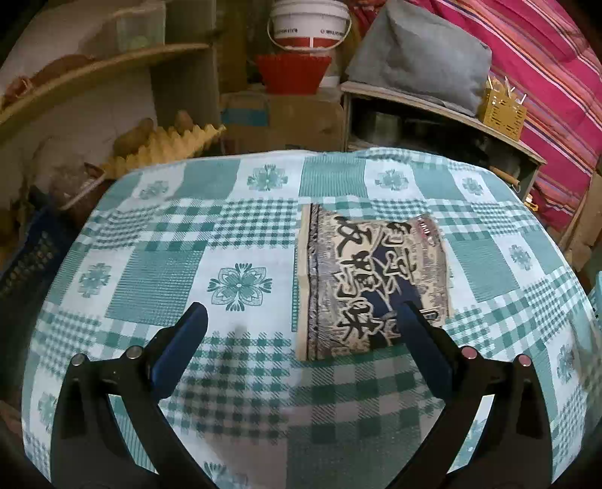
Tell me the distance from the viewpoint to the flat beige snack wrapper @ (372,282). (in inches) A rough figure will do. ~5 in
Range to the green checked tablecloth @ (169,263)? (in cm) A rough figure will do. ~18 cm
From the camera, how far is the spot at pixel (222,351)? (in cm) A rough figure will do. ~13 cm
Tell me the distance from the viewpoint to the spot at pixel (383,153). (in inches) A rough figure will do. ~12 in
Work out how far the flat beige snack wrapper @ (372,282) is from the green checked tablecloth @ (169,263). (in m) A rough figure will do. ~0.16 m
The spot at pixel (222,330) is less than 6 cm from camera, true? Nope
